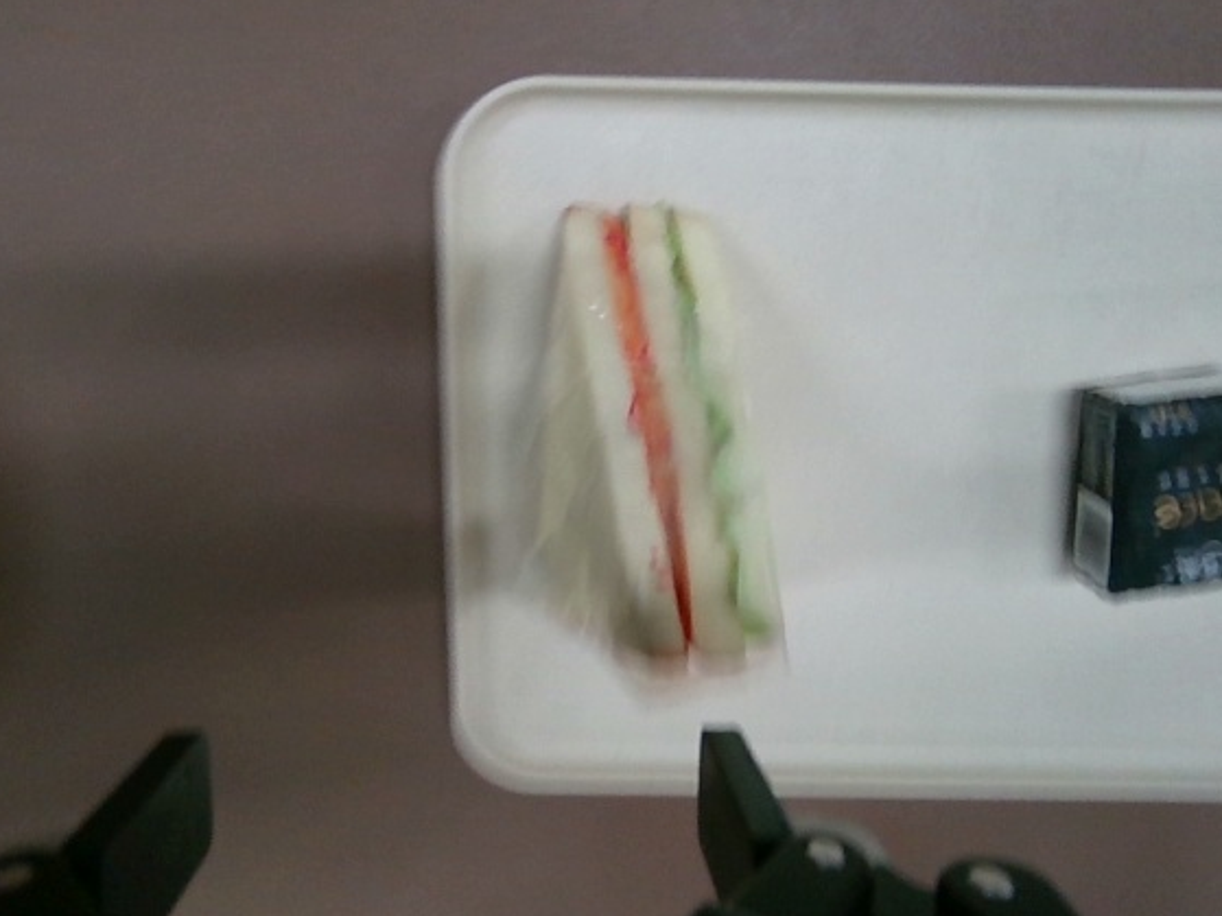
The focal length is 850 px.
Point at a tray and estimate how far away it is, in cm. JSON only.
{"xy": [954, 256], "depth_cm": 28.7}
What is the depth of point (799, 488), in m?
0.310
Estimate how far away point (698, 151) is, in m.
0.280
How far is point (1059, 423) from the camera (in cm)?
30.1
